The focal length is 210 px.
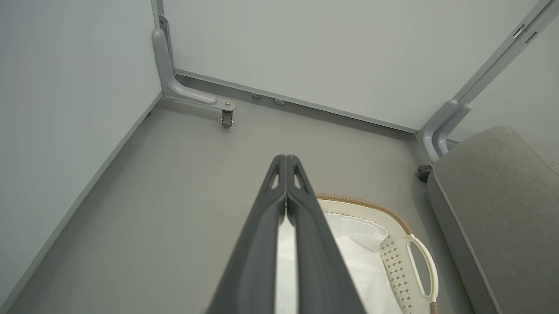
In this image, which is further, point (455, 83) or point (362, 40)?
point (455, 83)

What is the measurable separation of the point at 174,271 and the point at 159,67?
1.602 ft

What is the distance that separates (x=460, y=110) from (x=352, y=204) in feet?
2.057

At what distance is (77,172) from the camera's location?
0.358 metres

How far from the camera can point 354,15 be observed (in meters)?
0.553

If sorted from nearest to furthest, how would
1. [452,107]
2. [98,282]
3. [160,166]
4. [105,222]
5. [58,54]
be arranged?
[58,54] < [98,282] < [105,222] < [160,166] < [452,107]

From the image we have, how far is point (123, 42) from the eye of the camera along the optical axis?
1.300ft

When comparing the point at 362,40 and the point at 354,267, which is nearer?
the point at 354,267

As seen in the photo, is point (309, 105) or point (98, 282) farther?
point (309, 105)

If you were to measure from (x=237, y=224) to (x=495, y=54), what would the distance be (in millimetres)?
879

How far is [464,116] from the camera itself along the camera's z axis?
2.462 feet

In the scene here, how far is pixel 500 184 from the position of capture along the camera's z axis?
0.442 m

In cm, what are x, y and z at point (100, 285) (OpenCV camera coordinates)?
(-32.6, 24.7, 36.6)

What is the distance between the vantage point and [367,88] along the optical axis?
70.7 cm

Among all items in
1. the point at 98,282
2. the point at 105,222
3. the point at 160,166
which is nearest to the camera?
the point at 98,282

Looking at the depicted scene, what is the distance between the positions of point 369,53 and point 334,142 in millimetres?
306

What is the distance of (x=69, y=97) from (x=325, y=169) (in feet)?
2.001

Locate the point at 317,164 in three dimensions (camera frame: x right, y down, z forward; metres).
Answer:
(0.120, 0.044, 0.683)

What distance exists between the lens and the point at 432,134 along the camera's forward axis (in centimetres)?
79.9

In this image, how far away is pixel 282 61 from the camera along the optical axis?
2.152 feet

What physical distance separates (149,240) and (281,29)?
61.4 cm

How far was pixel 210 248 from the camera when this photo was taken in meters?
0.453

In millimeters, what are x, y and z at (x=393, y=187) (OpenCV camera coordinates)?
(376, 122, 697)
